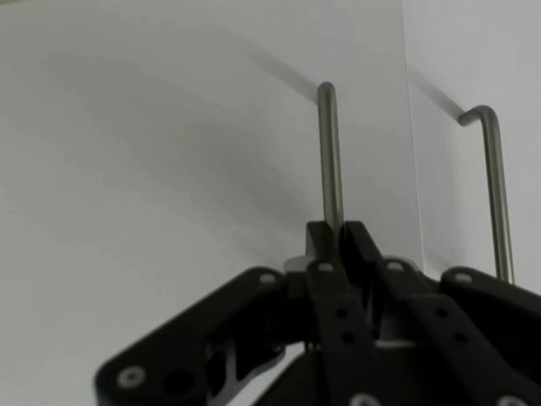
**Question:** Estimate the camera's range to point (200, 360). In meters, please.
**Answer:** roughly 0.090 m

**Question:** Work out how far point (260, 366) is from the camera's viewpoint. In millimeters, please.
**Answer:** roughly 118 mm

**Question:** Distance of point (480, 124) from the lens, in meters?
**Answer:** roughly 0.252 m

